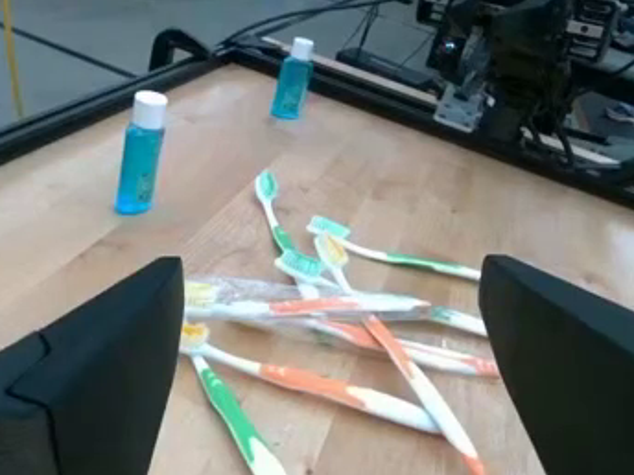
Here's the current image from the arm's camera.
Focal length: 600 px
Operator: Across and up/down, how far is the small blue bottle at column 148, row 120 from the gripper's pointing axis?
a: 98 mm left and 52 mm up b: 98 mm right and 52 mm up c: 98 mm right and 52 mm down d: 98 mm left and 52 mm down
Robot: d
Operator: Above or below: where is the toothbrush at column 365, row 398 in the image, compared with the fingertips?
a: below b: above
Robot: a
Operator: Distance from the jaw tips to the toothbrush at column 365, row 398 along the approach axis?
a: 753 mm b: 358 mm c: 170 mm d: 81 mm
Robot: c
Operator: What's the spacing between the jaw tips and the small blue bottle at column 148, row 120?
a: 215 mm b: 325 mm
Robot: b
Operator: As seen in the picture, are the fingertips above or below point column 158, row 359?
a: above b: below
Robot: a
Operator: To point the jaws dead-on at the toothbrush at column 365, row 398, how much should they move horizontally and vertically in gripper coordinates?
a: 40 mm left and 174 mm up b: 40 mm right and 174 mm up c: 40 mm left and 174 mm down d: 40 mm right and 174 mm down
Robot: d
